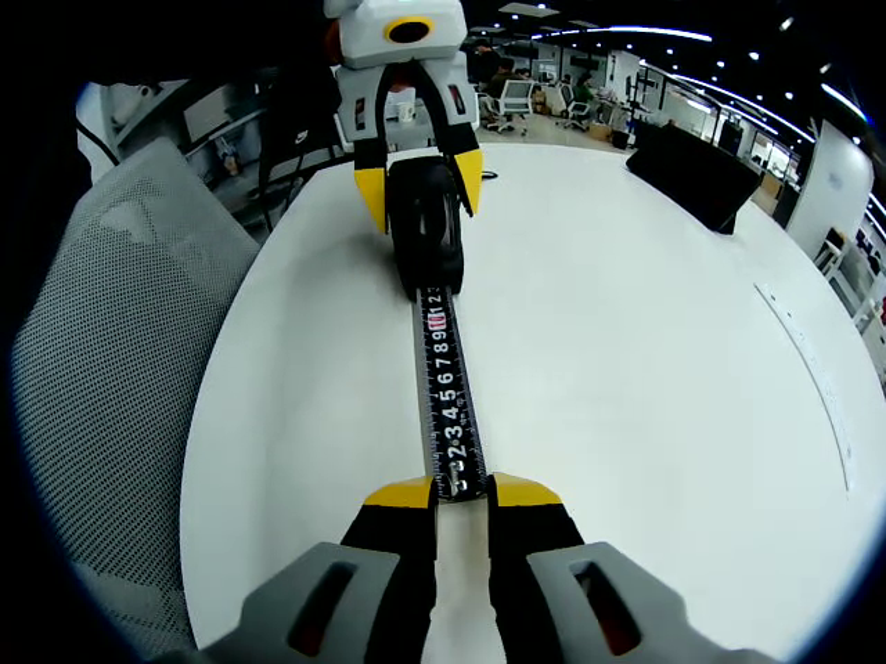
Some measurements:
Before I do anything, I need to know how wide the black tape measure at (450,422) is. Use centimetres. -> 2.3 centimetres
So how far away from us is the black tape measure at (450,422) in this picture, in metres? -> 0.135 metres
